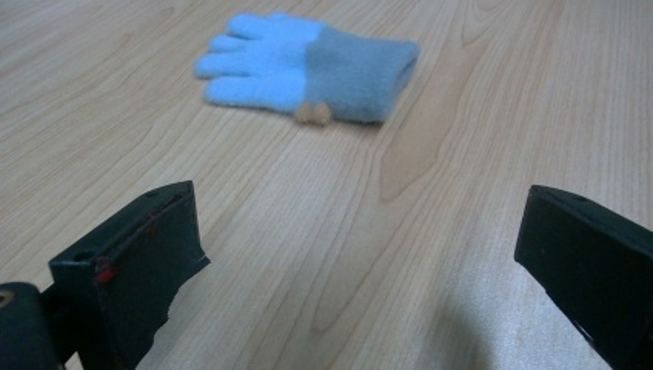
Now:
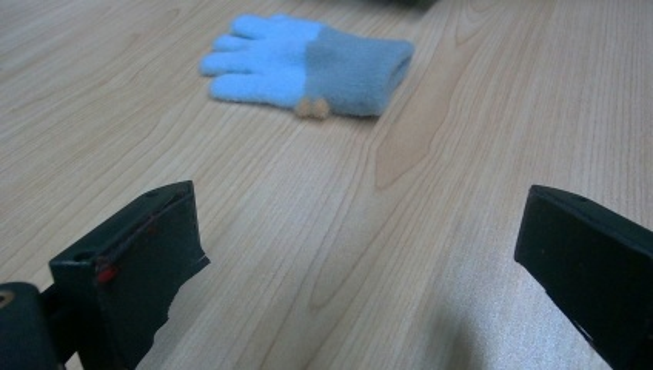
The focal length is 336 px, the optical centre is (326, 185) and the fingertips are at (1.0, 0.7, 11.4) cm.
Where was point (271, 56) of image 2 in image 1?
[270, 57]
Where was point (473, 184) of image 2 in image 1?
[484, 195]
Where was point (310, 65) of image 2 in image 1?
[310, 67]
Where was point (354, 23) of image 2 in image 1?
[356, 23]
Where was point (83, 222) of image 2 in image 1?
[74, 233]
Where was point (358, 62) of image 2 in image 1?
[361, 64]
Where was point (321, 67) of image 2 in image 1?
[321, 69]
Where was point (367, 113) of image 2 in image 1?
[370, 119]
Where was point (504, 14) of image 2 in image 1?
[512, 13]
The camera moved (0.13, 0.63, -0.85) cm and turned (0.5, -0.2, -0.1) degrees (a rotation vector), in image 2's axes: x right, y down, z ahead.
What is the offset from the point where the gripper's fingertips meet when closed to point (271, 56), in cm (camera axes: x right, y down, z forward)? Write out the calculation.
Same point in image 1: (270, 57)
Lens distortion: small
Corrected for the turn = (270, 57) rotated by (-0.5, 0.2, 0.1) degrees = (272, 60)
Shift in y = 60 - 56 = 4 px, too small to triangulate
Depth by eye ≈ 20.0 cm
Right of the camera = (x - centre x) × depth / focal length = (271 - 326) × 20.0 / 336 = -3.3 cm
Down from the camera = (y - centre y) × depth / focal length = (56 - 185) × 20.0 / 336 = -7.7 cm
Offset = (right, down, depth) - fingertips = (-3.3, -7.7, 20.0) - (1.0, 0.7, 11.4) = (-4.3, -8.4, 8.6) cm
Between the fingers? no
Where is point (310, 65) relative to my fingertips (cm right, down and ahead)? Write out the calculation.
Same point in image 1: (310, 67)
Lens distortion: small
Corrected for the turn = (310, 67) rotated by (-0.5, 0.2, 0.1) degrees = (311, 70)
Shift in y = 70 - 65 = 5 px, too small to triangulate
Depth by eye ≈ 19.0 cm
Right of the camera = (x - centre x) × depth / focal length = (310 - 326) × 19.0 / 336 = -0.9 cm
Down from the camera = (y - centre y) × depth / focal length = (65 - 185) × 19.0 / 336 = -6.8 cm
Offset = (right, down, depth) - fingertips = (-0.9, -6.8, 19.0) - (1.0, 0.7, 11.4) = (-1.9, -7.5, 7.6) cm
Between the fingers? no
